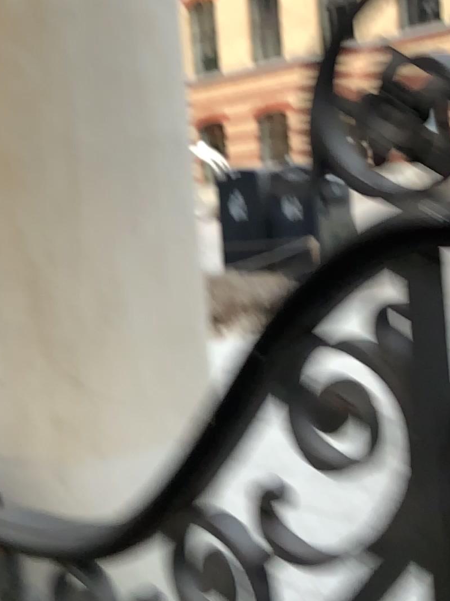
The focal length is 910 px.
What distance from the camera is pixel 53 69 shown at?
1231mm

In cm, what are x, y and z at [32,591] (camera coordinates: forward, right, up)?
(99, -21, -31)

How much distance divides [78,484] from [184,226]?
0.40 meters

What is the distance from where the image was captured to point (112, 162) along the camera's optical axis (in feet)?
4.13

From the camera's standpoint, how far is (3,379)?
52.0 inches

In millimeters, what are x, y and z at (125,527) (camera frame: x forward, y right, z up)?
(868, -93, -211)

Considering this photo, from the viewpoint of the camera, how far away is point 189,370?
1.35m

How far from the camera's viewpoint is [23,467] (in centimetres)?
133

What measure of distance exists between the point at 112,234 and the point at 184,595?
567 millimetres

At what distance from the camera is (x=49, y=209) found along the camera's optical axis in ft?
4.12

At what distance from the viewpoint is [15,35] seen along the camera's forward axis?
48.5 inches

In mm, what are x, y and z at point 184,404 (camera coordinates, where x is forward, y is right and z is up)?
(1361, -60, -153)

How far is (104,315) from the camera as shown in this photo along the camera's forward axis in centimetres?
128

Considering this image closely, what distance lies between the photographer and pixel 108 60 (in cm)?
125
